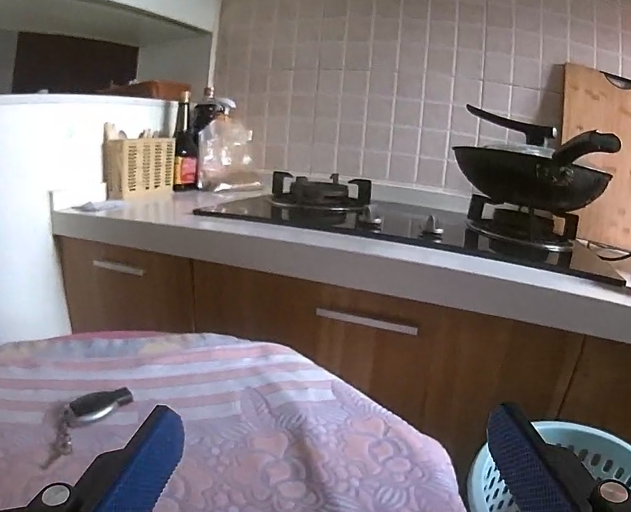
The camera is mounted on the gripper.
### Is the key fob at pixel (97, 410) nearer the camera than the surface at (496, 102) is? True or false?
true

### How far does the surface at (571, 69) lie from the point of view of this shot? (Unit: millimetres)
805 mm

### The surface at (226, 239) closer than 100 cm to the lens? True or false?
true

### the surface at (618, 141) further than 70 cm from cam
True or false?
false

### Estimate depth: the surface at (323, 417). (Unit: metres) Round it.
0.36 m

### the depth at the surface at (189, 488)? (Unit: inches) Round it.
11 in

